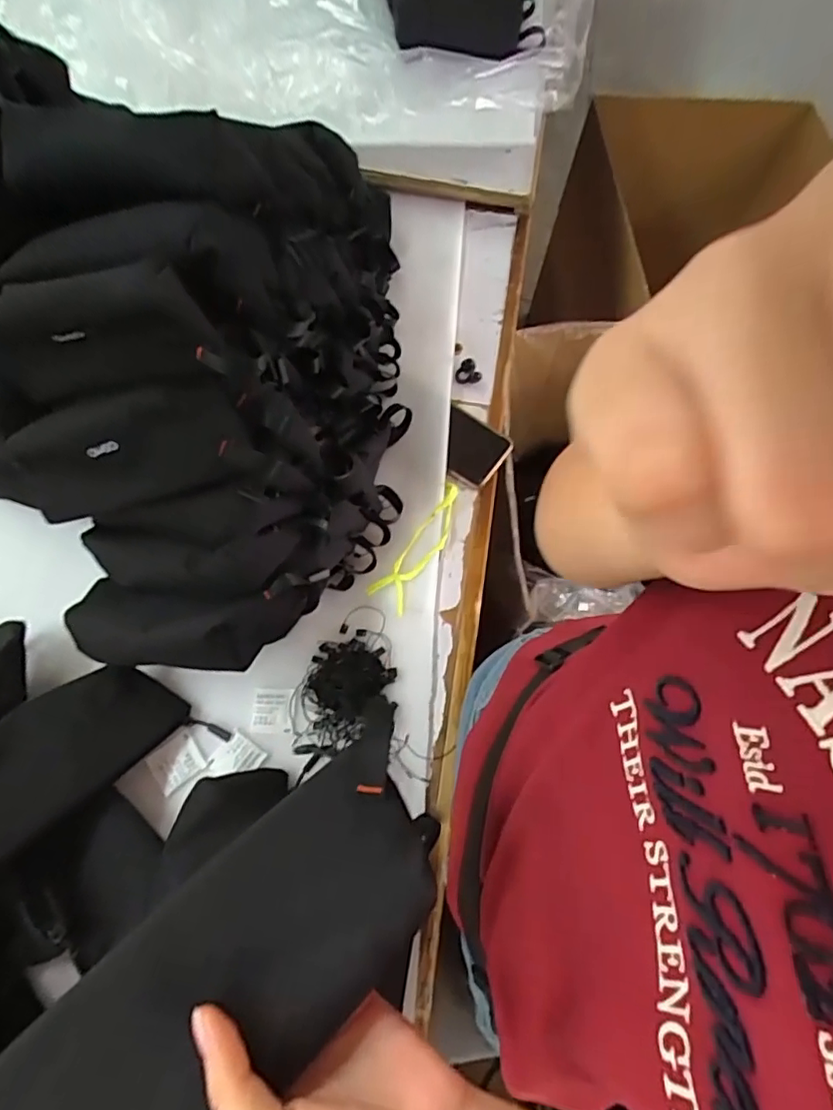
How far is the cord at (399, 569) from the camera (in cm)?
58.6
